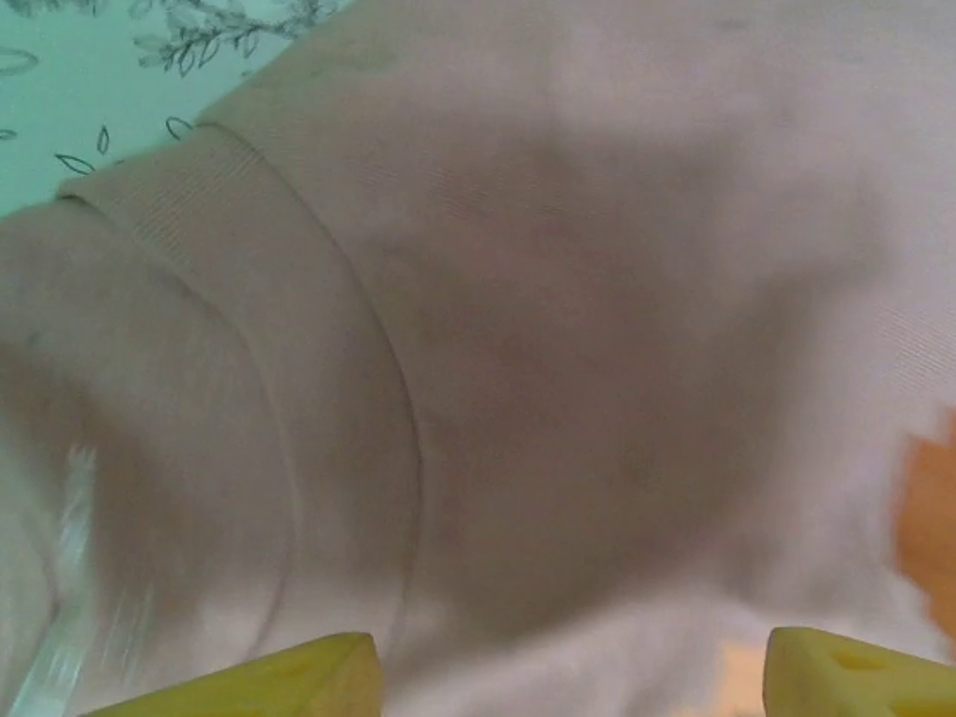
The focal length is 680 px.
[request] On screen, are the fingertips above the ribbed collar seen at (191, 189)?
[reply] no
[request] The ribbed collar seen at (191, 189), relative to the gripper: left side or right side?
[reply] left
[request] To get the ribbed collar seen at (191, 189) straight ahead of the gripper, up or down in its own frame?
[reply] up
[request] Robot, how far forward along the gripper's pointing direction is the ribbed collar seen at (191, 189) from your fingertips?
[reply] 6.4 centimetres
